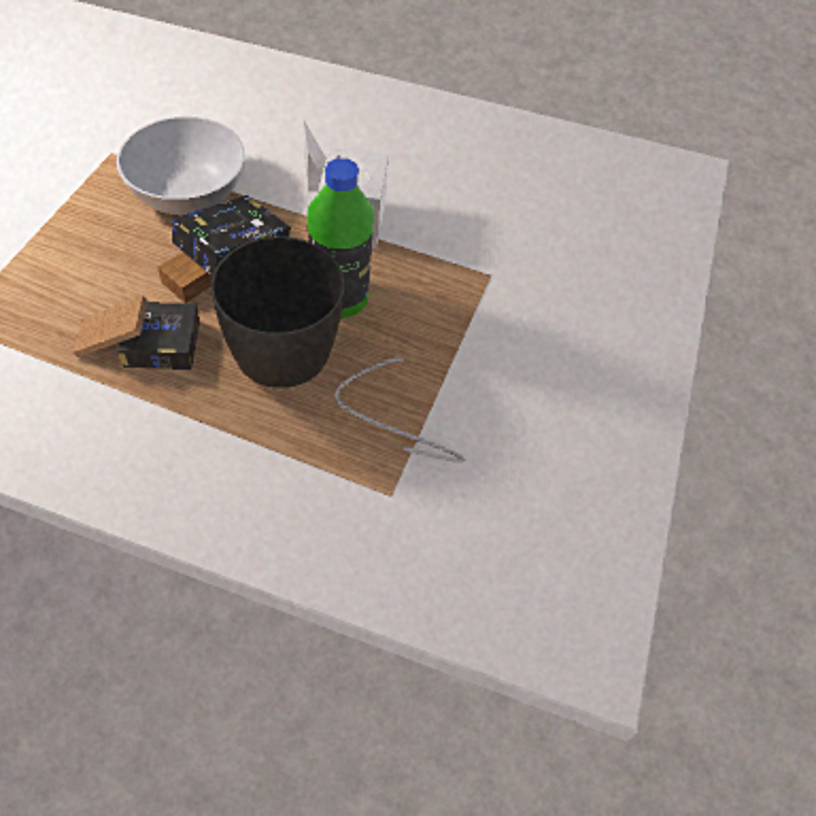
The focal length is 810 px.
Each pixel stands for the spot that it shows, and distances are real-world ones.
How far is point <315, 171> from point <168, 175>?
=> About 17.5 centimeters
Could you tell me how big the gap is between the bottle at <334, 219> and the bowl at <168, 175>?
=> About 13.2 centimeters
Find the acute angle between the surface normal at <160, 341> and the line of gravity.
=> About 2°
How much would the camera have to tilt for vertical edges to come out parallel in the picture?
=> About 55°
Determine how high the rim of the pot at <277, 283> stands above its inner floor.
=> About 9.4 centimeters
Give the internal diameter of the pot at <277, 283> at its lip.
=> About 11.6 centimeters
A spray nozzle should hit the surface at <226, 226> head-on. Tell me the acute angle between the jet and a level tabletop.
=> About 74°
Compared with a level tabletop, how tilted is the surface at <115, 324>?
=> About 30°
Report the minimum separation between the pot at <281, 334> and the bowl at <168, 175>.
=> About 12.9 centimeters
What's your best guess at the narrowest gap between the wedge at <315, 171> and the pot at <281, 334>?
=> About 18.0 centimeters
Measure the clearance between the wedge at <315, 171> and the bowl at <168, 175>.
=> About 7.0 centimeters
